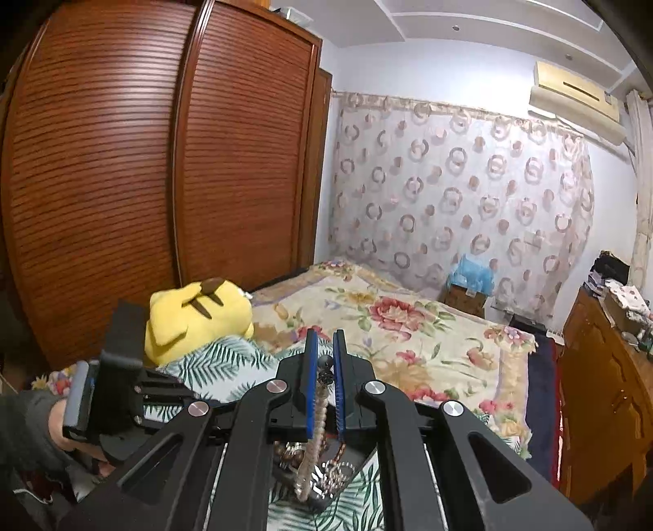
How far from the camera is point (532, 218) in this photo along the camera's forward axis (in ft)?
4.500

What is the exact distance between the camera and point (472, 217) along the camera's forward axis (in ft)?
5.517

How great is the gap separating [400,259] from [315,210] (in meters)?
0.884

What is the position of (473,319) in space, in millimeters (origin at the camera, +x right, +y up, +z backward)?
(786, -232, -1156)

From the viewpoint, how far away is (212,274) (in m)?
1.024

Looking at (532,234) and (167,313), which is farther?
(532,234)

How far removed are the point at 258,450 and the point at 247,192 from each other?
1.128m

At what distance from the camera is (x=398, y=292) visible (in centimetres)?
137.5

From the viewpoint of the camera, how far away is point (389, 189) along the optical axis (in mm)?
1989

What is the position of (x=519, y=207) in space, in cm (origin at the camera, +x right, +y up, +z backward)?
(145.7, 51.4, -142.4)

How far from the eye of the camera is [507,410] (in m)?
0.623

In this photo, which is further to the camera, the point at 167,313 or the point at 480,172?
the point at 480,172

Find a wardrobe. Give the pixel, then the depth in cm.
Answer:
(143, 163), 63.8 cm

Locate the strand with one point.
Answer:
[312,449]

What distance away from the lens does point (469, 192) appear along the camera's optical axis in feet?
5.369

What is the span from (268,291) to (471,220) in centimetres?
159.0

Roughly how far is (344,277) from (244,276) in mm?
558

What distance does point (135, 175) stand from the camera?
630mm

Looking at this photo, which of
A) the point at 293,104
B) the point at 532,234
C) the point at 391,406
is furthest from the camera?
the point at 532,234

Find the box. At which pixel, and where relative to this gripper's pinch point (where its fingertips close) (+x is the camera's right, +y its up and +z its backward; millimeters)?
(326, 481), offset (1, -229, -115)
